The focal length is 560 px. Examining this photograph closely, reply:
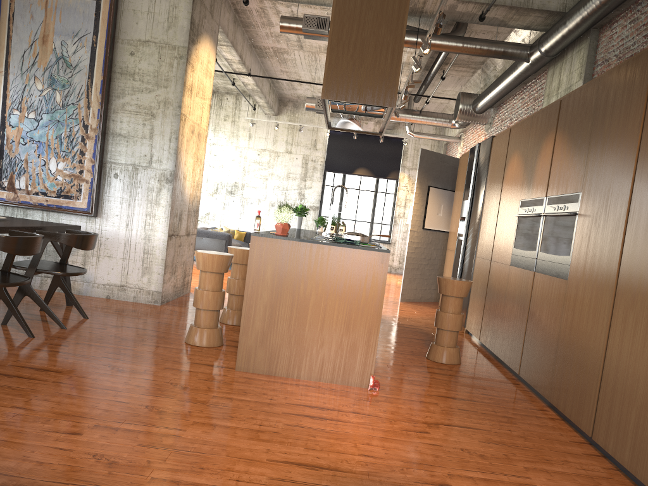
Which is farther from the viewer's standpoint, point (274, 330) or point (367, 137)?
point (367, 137)

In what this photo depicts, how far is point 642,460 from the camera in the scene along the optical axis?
11.6 ft

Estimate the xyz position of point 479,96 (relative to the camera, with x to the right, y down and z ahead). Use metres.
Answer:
(3.24, -3.43, 11.69)

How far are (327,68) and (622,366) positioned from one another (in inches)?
132

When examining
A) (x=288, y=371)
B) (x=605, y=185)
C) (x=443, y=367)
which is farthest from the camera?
(x=443, y=367)

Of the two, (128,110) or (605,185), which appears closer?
(605,185)

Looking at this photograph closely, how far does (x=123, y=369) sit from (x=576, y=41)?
7.17 metres

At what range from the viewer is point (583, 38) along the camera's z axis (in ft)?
24.7

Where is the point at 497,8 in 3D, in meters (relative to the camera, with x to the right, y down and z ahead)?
(2.40, -3.51, 7.79)

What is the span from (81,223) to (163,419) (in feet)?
15.8

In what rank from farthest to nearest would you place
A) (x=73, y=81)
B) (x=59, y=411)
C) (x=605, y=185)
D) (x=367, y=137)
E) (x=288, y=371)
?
(x=367, y=137), (x=73, y=81), (x=288, y=371), (x=605, y=185), (x=59, y=411)

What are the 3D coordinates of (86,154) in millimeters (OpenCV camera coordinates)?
(-3209, -1437, 7576)

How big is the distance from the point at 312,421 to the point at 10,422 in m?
1.94

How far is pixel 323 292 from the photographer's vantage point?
5.00 metres

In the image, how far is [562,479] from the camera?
11.8ft

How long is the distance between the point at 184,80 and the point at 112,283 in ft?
9.62

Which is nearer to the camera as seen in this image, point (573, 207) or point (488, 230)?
point (573, 207)

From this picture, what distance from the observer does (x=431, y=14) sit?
8.28 meters

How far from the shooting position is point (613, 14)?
22.2 ft

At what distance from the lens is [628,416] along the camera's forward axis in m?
3.77

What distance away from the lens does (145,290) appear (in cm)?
774

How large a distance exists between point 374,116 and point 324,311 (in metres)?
1.98

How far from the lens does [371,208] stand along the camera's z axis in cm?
1876
